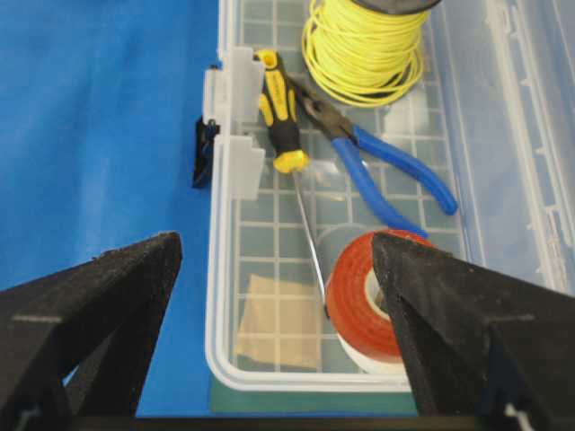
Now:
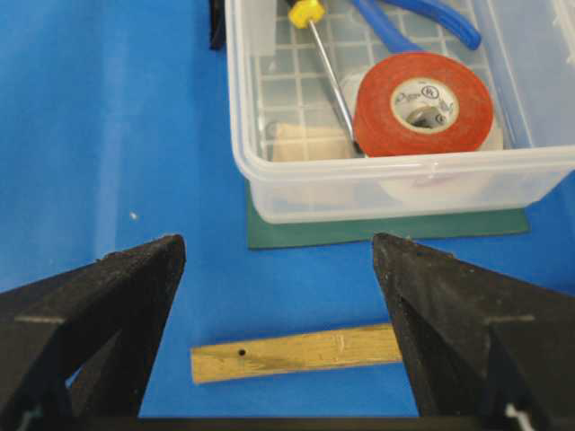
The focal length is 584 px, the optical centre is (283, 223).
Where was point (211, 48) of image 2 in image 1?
[194, 186]
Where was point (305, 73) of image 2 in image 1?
[283, 222]
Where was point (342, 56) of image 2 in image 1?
[322, 206]
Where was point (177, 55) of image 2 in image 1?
[158, 187]
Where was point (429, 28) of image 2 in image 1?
[408, 185]
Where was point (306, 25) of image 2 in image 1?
[290, 171]
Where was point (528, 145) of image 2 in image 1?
hidden
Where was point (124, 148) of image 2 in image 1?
hidden
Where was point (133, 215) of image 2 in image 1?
hidden
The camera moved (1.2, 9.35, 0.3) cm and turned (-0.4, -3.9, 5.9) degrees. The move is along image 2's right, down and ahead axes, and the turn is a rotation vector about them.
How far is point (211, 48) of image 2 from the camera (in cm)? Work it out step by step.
In image 1: (194, 186)
Lens distortion: small
With the camera's turn undone = (194, 186) rotated by (0.4, 3.9, -5.9) degrees = (231, 189)
Parallax in y = 189 - 48 = 141 px
Pixels from centre = 189 - 223 = -34 px
Depth = (focal length * move down - pixels from centre * move ahead) / parallax = (584 * 9.35 - (-34) * 0.3) / 141 = (5460.4 - (-10.2)) / 141 = 5470.6 / 141 = 38.8 cm
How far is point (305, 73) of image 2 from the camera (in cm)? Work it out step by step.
In image 1: (283, 222)
Lens distortion: small
With the camera's turn undone = (283, 222) rotated by (0.4, 3.9, -5.9) degrees = (322, 216)
Parallax in y = 216 - 73 = 143 px
Pixels from centre = 216 - 223 = -7 px
Depth = (focal length * move down - pixels from centre * move ahead) / parallax = (584 * 9.35 - (-7) * 0.3) / 143 = (5460.4 - (-2.1)) / 143 = 5462.5 / 143 = 38.2 cm
